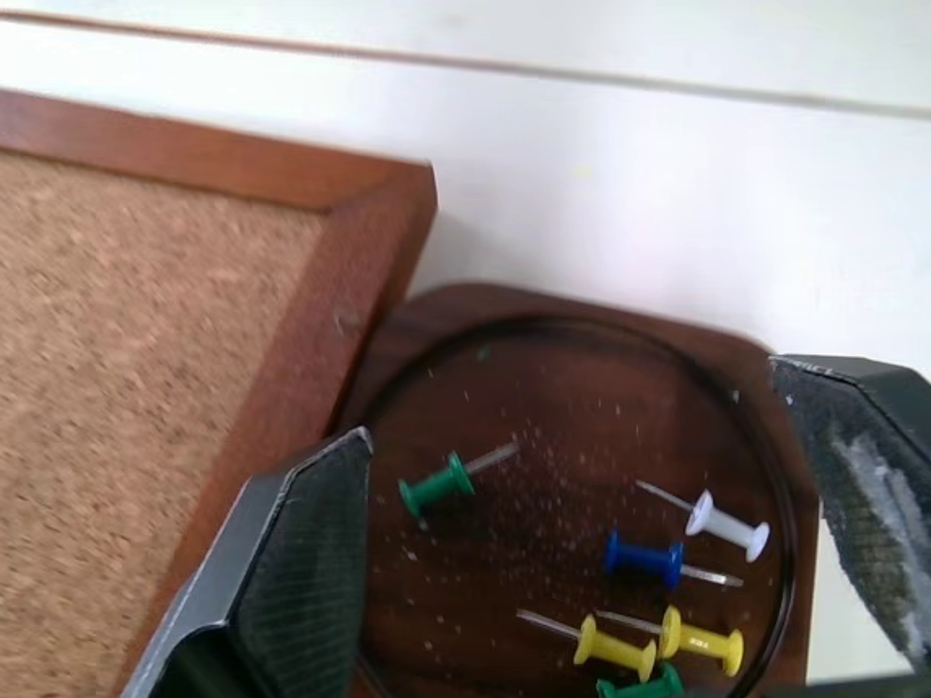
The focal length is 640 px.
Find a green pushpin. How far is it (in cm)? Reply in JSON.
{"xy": [451, 480], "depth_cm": 13.0}
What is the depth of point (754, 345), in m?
0.14
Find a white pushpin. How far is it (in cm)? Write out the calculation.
Pixel: (705, 516)
Opposite edges: (639, 480), (764, 549)
Span in pixels = sqrt((764 - 639)**2 + (549 - 480)**2) = 143 px
Physical span ~ 2.8 cm
Depth = focal length * physical span / span in pixels = 640 * 2.8 / 143 = 12.5 cm
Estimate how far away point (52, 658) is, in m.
0.11
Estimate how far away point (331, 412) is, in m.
0.13
